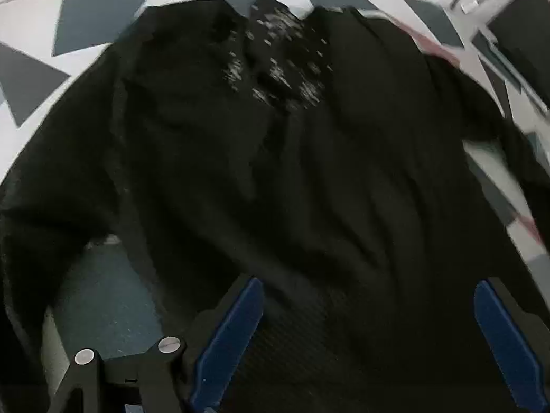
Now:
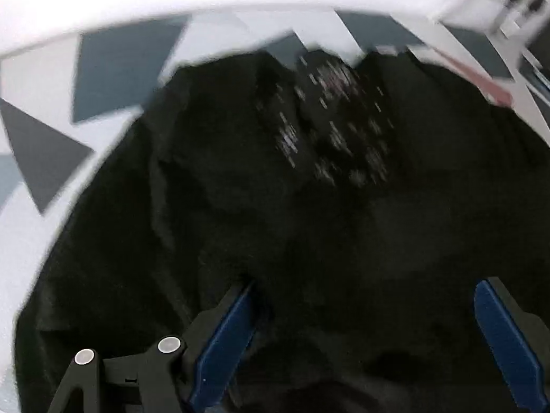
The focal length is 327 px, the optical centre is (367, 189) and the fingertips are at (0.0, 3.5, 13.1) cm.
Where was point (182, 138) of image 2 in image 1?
[144, 62]
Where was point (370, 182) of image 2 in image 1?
[302, 108]
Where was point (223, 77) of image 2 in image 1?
[185, 17]
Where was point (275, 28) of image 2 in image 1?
out of view
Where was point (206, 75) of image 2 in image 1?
[170, 14]
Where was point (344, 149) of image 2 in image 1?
[281, 80]
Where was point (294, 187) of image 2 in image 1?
[230, 102]
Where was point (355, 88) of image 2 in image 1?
[298, 32]
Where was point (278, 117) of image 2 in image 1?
[228, 53]
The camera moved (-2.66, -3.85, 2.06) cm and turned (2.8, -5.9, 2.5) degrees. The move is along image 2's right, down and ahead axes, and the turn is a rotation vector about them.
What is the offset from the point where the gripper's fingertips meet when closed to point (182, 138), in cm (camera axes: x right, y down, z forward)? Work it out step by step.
Same point in image 1: (144, 62)
Lens distortion: too large to triangulate
Estimated depth ≈ 15.6 cm
Right of the camera ≈ -10.1 cm
Down from the camera ≈ -2.8 cm
From the fingertips = (right, down, depth) - fingertips = (-10.1, -2.8, 15.6) - (0.0, 3.5, 13.1) = (-10.1, -6.3, 2.5) cm
Would closing now pinch that exact spot? no
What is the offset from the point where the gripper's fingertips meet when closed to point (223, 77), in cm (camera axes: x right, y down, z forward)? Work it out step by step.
Same point in image 1: (185, 17)
Lens distortion: too large to triangulate
Estimated depth ≈ 18.4 cm
Right of the camera ≈ -9.1 cm
Down from the camera ≈ -7.0 cm
From the fingertips = (right, down, depth) - fingertips = (-9.1, -7.0, 18.4) - (0.0, 3.5, 13.1) = (-9.1, -10.5, 5.3) cm
Would closing now pinch that exact spot? no
